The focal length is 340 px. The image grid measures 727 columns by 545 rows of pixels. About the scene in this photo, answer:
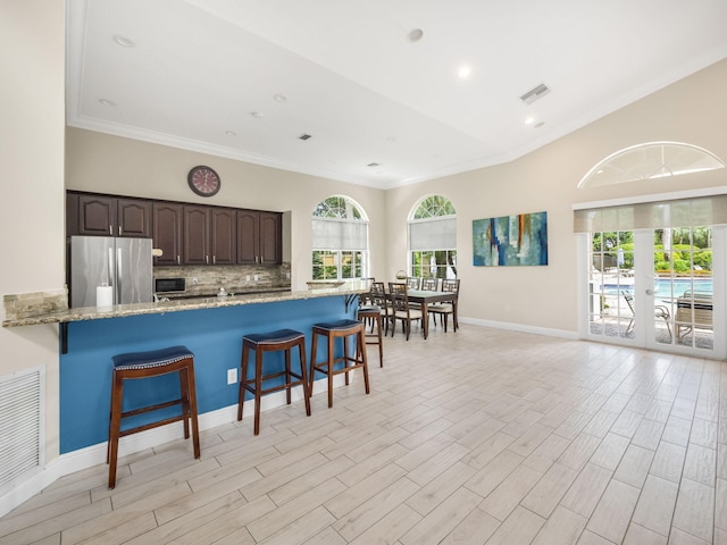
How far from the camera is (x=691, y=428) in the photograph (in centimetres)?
256

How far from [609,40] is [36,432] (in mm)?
5807

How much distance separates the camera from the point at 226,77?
3541 mm

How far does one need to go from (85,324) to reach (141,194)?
11.5ft

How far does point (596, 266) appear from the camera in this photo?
207 inches

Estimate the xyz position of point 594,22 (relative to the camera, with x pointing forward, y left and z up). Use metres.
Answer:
(3.28, -2.26, 2.45)

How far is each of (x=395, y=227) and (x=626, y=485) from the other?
6.71 meters

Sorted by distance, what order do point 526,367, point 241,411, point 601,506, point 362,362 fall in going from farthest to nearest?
point 526,367, point 362,362, point 241,411, point 601,506

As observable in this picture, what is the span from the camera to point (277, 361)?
3.01 m

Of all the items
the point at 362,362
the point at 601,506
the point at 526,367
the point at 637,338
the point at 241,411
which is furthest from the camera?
the point at 637,338

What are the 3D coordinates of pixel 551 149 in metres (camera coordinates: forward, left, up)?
(5.61, -3.14, 2.06)

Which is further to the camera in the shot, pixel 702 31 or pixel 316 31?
pixel 702 31

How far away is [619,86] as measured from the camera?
4.54 meters

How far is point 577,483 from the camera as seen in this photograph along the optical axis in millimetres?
1938

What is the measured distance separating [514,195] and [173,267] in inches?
230

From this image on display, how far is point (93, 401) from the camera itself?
2.11 meters

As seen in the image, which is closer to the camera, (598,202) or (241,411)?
(241,411)

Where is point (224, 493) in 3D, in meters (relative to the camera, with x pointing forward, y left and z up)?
(1.88, 0.78, -1.24)

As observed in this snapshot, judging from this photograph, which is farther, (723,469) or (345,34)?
(345,34)

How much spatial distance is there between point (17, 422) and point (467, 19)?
4339mm

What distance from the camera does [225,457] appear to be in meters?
2.23

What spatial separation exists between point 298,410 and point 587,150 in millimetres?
5561

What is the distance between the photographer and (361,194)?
25.9 feet
